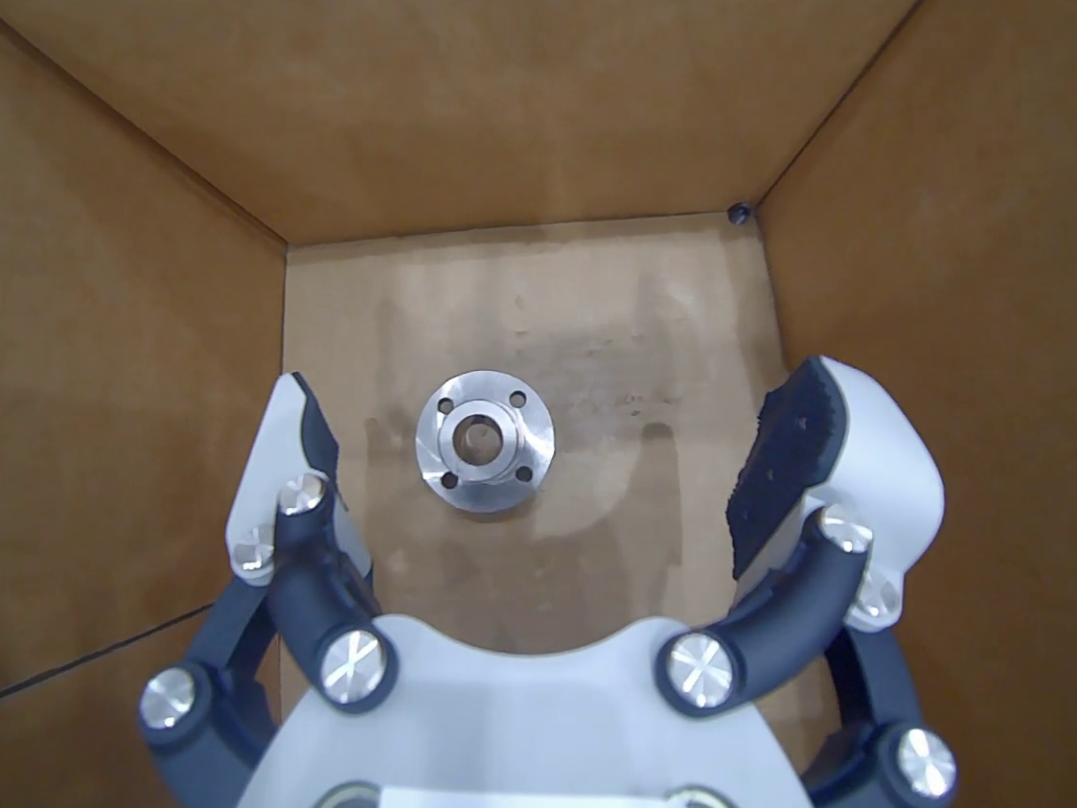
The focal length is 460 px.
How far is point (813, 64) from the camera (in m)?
0.122
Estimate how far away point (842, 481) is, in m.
0.071
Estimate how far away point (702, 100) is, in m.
0.136
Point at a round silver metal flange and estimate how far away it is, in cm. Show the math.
Pixel: (482, 431)
Edges: (485, 370), (485, 512)
Size in pixels = 512 - 370 = 142 px
True size: about 5.6 cm
Distance = focal length * true size / size in pixels = 460 * 5.6 / 142 = 18.1 cm
